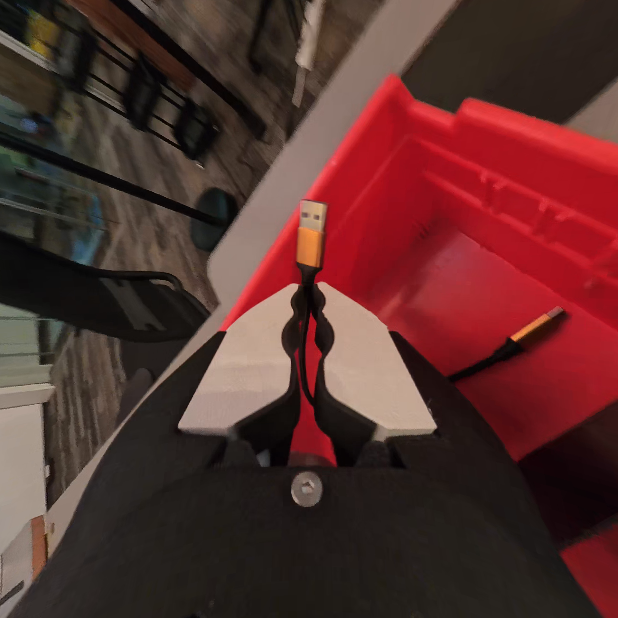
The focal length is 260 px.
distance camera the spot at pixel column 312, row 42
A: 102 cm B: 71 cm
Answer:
A
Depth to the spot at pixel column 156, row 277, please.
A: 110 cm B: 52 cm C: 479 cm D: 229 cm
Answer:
A
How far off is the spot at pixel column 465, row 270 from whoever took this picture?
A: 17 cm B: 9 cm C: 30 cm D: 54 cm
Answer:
A
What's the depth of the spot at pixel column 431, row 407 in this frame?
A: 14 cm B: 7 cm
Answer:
B
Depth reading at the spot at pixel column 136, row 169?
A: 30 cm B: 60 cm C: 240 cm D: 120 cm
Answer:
C
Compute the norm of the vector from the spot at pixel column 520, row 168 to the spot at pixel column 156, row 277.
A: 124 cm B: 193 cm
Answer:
A
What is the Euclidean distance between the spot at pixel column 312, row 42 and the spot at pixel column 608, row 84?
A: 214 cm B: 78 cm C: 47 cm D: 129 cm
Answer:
D
